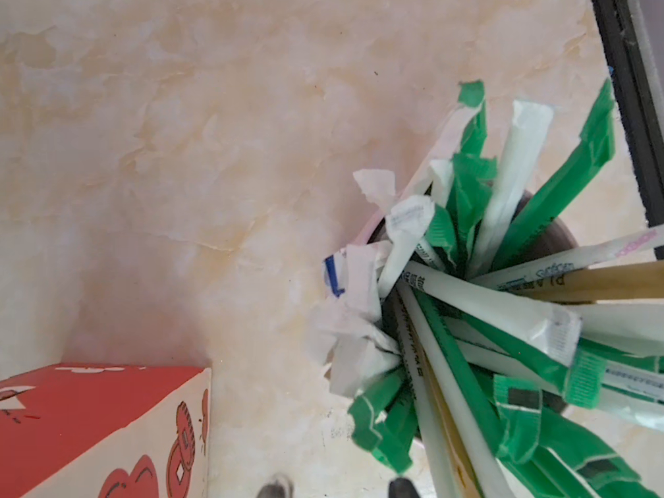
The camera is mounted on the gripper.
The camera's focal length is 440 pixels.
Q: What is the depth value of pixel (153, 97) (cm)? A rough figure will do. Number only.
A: 33
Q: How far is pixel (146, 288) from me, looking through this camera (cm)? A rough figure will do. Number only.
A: 32
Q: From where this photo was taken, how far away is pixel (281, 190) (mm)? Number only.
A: 331
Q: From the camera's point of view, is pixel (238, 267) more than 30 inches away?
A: no
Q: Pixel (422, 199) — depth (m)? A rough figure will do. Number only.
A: 0.12
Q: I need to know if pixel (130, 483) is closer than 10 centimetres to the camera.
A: no
